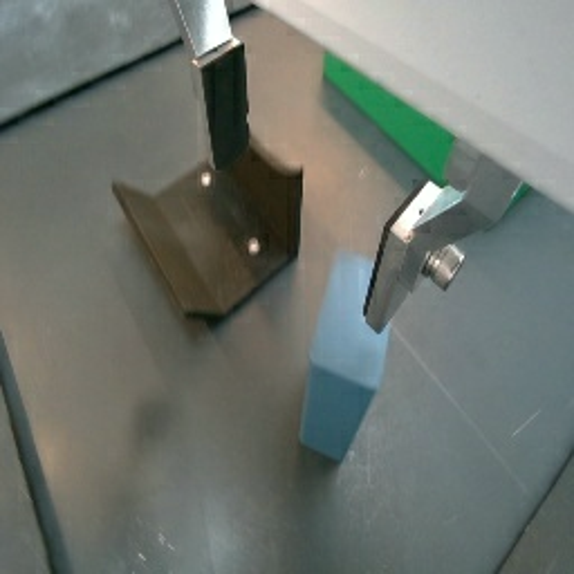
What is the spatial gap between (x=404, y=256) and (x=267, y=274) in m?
0.19

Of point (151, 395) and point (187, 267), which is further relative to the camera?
point (187, 267)

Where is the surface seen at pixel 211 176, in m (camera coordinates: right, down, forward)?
(-0.065, -0.079, 0.332)

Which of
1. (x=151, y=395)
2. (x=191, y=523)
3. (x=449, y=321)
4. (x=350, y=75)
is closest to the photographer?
(x=191, y=523)

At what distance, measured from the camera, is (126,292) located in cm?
28.6

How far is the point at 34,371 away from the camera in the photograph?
0.846 feet

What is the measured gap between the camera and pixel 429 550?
0.21 meters

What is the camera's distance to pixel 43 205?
0.33 m

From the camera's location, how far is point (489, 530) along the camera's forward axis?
0.21m

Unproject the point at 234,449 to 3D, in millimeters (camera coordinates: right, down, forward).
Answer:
(-31, 82, 235)

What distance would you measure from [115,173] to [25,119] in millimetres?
131

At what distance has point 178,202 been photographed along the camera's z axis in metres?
0.32

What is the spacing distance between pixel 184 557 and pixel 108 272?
180 millimetres

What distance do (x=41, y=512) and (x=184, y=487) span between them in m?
0.09

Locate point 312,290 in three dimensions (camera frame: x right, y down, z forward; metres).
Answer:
(0.026, 0.002, 0.288)

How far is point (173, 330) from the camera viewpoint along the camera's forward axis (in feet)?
0.89

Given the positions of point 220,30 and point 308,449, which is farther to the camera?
point 308,449

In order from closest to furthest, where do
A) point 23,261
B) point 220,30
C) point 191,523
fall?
point 220,30 < point 191,523 < point 23,261

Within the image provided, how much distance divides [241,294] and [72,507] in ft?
0.50

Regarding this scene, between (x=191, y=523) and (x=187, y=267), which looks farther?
(x=187, y=267)

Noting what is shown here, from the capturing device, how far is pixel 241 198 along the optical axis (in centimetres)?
32.0

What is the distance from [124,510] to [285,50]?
0.41 m

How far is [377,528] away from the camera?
0.21 m
